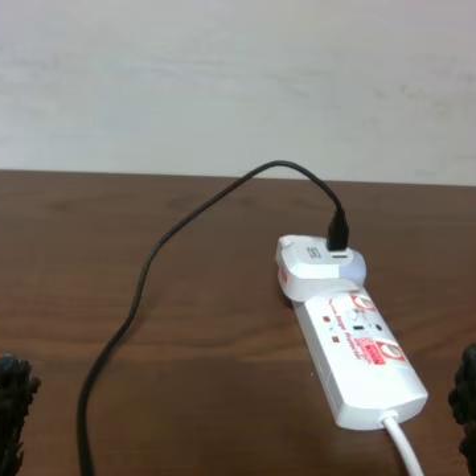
Operator: hmm, the white adapter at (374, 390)... left of my hand or right?
a. right
b. left
Robot: a
Operator: how much further forward from the gripper tips to the white adapter
a. 0.269 m
b. 0.139 m
Robot: b
